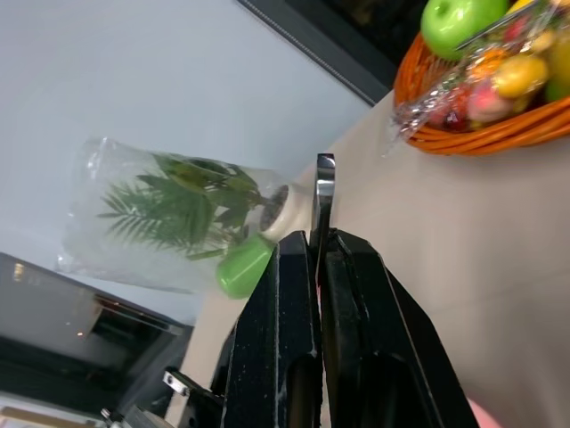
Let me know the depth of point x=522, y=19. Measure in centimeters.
Roughly 25.1 centimeters.
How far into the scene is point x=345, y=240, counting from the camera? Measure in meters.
Roughly 0.085 meters.
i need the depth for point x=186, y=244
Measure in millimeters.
Roughly 484 millimeters.
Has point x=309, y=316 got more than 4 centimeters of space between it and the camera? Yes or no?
Yes.
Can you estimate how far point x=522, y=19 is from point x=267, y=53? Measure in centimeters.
Roughly 52.5 centimeters.
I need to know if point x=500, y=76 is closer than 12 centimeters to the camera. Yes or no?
No.
